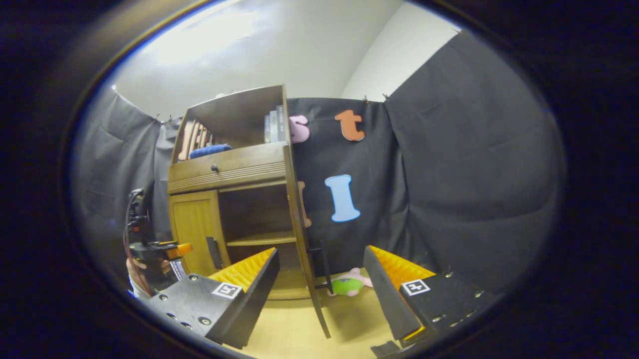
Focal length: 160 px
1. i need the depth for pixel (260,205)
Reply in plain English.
Depth: 33.6 in.
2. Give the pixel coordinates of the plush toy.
(349,285)
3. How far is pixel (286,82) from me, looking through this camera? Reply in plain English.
I'd estimate 86.6 in.
